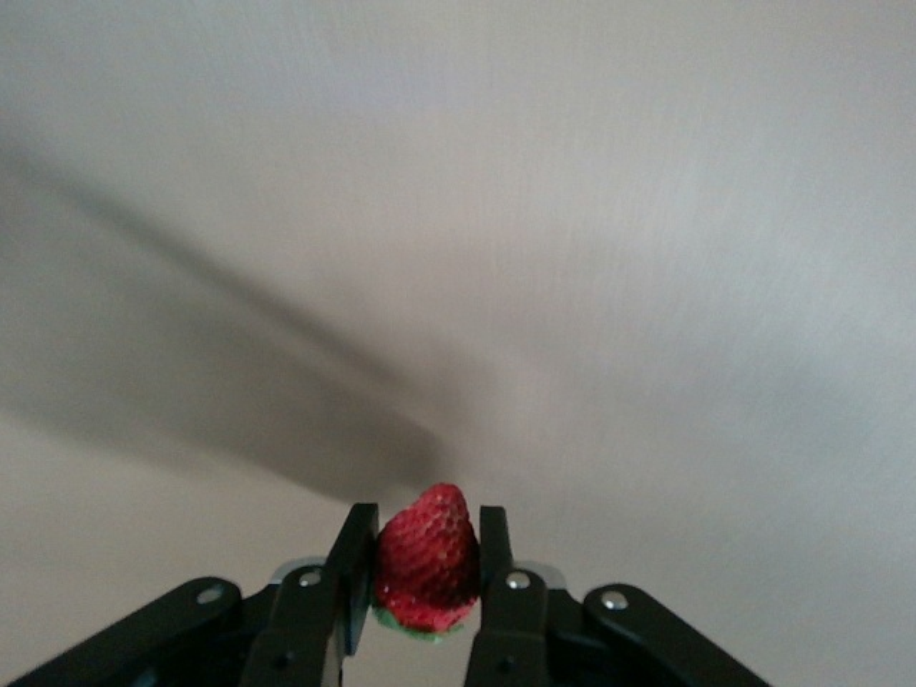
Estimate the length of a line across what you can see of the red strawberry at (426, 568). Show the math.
Real size ≈ 3.4 cm
Edges: (426, 490), (426, 631)
Apparent size = 631 - 490 = 141 px
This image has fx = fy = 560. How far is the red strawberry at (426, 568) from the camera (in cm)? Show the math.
Distance from the camera = focal length · real size / apparent size = 560 · 3.4 / 141 = 13.5 cm
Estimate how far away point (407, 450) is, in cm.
17.1
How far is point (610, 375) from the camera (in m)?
0.164
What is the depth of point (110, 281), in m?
0.151
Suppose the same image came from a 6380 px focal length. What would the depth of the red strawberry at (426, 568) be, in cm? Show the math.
Distance from the camera = focal length · real size / apparent size = 6380 · 3.4 / 141 = 153.8 cm
